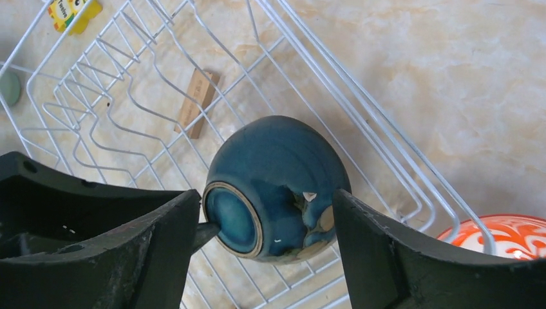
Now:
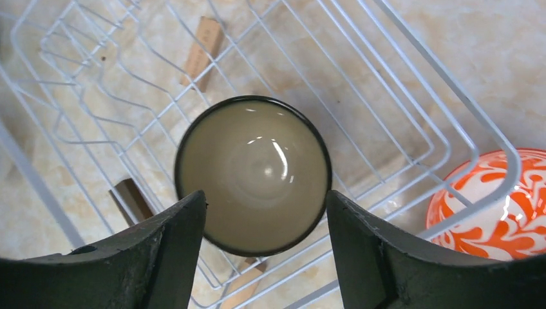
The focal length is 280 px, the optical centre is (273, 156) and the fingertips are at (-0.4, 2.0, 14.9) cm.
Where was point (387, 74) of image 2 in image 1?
[375, 125]
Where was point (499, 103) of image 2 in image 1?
[495, 158]
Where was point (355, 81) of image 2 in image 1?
[340, 132]
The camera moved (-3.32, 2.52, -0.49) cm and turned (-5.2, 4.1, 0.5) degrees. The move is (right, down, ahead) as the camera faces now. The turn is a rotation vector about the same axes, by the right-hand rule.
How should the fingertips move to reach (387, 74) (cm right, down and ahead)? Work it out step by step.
In image 1: (375, 125)
Lens distortion: small
Without the rotation = (375, 125) rotated by (5.2, -4.1, -0.5) degrees = (354, 99)
Disparity in x = 354 - 387 = -33 px
Pixels from centre = 354 - 273 = 81 px
Depth = (focal length · move right - pixels from centre · move ahead) / disparity = (280 · (-3.32) - 81 · (-0.49)) / (-33) = (-929.6 - (-39.69)) / (-33) = -889.91 / (-33) = 27.0 cm
Right of the camera = (x - centre x) · depth / focal length = (387 - 273) · 27.0 / 280 = 11.0 cm
Down from the camera = (y - centre y) · depth / focal length = (74 - 156) · 27.0 / 280 = -7.9 cm
From the fingertips = (right, down, depth) - fingertips = (11.0, -7.9, 27.0) - (-0.4, 2.0, 14.9) = (11.4, -9.9, 12.1) cm
Is that point where the fingertips would close? no
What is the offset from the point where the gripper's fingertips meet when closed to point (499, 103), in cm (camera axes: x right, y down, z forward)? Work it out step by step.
In image 1: (495, 158)
Lens distortion: small
Without the rotation = (495, 158) rotated by (5.2, -4.1, -0.5) degrees = (465, 131)
Disparity in x = 465 - 499 = -34 px
Pixels from centre = 465 - 273 = 192 px
Depth = (focal length · move right - pixels from centre · move ahead) / disparity = (280 · (-3.32) - 192 · (-0.49)) / (-34) = (-929.6 - (-94.08)) / (-34) = -835.52 / (-34) = 24.6 cm
Right of the camera ≈ 20.2 cm
Down from the camera ≈ -4.7 cm
From the fingertips = (right, down, depth) - fingertips = (20.2, -4.7, 24.6) - (-0.4, 2.0, 14.9) = (20.6, -6.7, 9.7) cm
Is that point where the fingertips would close? no
